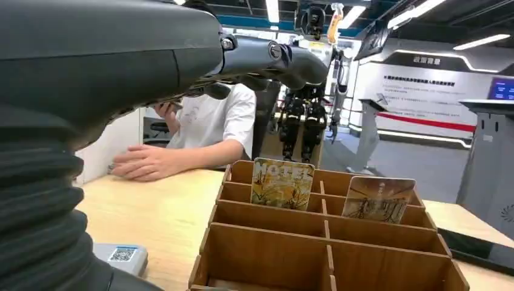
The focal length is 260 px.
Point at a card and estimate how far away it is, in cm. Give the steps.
Pixel: (280, 178)
Edge pixels: (252, 180), (310, 188)
Apparent span = √((310 − 252)² + (188 − 180)²) = 59 px
Actual span ≈ 5.4 cm
Distance from the camera = focal length × actual span / apparent span = 260 × 5.4 / 59 = 23.8 cm
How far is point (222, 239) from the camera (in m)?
0.225
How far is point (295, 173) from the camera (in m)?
0.240
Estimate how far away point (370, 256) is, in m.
0.217
